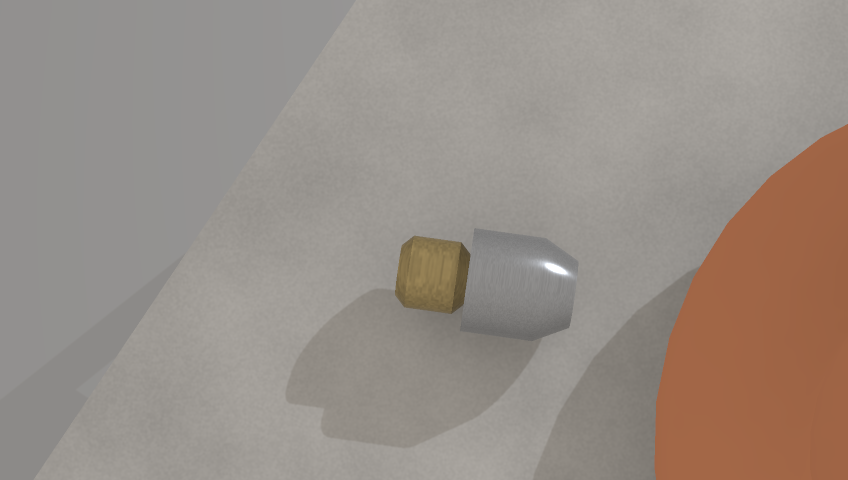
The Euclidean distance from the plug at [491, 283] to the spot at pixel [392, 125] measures 0.047 meters.
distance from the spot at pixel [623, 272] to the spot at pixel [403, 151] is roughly 0.052 meters
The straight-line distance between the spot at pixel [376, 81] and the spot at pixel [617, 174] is 0.054 meters.
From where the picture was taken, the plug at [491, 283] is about 0.475 meters away.
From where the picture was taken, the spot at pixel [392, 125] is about 0.503 meters away.
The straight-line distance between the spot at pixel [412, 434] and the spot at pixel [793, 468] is 0.077 meters.
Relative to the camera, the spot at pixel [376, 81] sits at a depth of 0.505 meters.
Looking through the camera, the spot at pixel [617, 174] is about 0.501 meters away.
